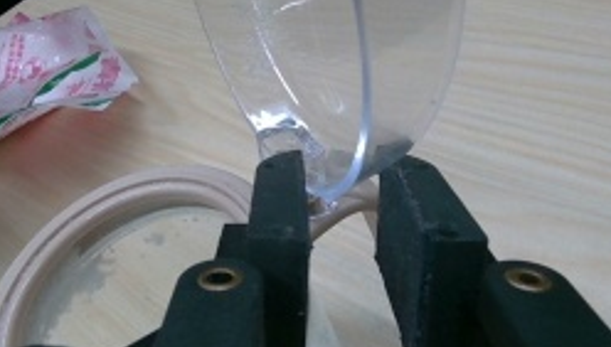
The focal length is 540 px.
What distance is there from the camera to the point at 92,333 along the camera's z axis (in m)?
0.23

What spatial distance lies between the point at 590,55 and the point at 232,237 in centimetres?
24.6

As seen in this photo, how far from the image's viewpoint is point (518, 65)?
0.900 feet

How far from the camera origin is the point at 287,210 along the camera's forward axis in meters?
0.08

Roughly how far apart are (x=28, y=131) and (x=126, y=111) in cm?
7.4

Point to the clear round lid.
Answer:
(328, 3)

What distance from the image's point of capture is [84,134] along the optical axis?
13.03 inches

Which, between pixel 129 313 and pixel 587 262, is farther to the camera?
pixel 129 313

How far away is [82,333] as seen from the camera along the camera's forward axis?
9.11 inches

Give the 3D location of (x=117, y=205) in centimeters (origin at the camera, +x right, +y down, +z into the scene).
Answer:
(-5.1, 0.9, 14.3)

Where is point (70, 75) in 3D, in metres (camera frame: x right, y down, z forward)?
(-0.123, -0.052, 0.276)

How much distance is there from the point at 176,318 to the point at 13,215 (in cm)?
28.0

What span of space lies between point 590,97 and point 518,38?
0.188 ft

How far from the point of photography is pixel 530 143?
24.0 centimetres

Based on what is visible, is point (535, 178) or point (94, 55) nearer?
point (535, 178)

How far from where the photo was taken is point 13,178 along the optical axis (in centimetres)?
32.1

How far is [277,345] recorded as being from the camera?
0.249 feet

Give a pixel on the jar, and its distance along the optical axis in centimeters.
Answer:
(94, 247), 14.8 centimeters

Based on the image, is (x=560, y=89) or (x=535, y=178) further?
(x=560, y=89)
